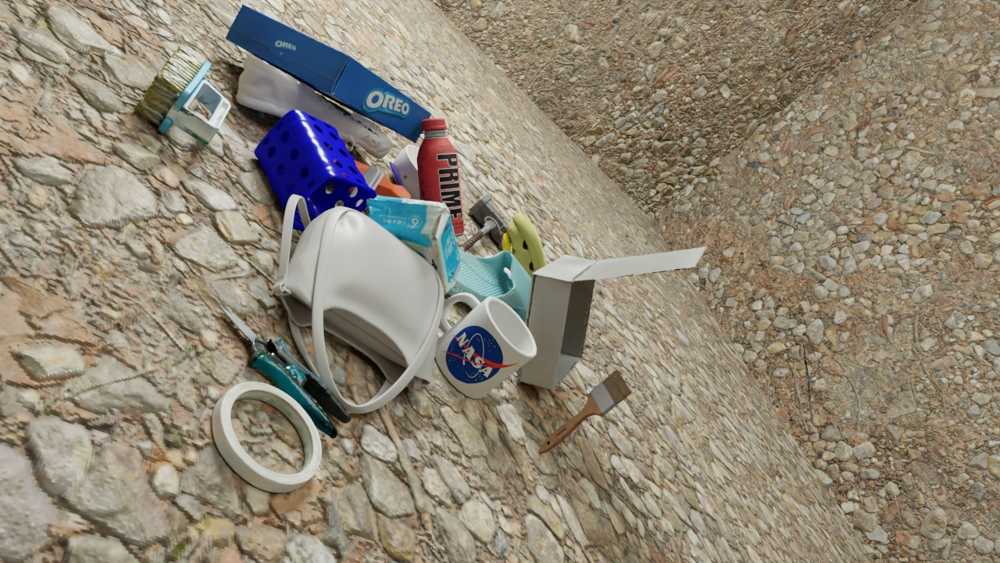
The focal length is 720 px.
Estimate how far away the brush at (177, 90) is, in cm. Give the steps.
Edge pixels: (209, 60), (162, 133)
Actual span parallel to the image plane: about 9.3 cm
Apparent span = sqrt((209 - 162)^2 + (133 - 60)^2) = 87 px
Distance = focal length * actual span / apparent span = 720 * 9.3 / 87 = 77.0 cm
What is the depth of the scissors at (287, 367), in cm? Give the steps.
Edge pixels: (220, 305), (347, 422)
Actual span parallel to the image plane: about 14.7 cm
Apparent span = sqrt((347 - 220)^2 + (422 - 305)^2) = 173 px
Distance = focal length * actual span / apparent span = 720 * 14.7 / 173 = 61.2 cm
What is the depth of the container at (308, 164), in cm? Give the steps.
Edge pixels: (292, 110), (357, 210)
Actual span parallel to the image plane: about 13.9 cm
Apparent span = sqrt((357 - 292)^2 + (210 - 110)^2) = 119 px
Distance = focal length * actual span / apparent span = 720 * 13.9 / 119 = 84.1 cm
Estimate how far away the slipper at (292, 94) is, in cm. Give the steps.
Edge pixels: (239, 76), (390, 151)
Actual span parallel to the image plane: about 22.8 cm
Apparent span = sqrt((390 - 239)^2 + (151 - 76)^2) = 169 px
Distance = focal length * actual span / apparent span = 720 * 22.8 / 169 = 97.1 cm
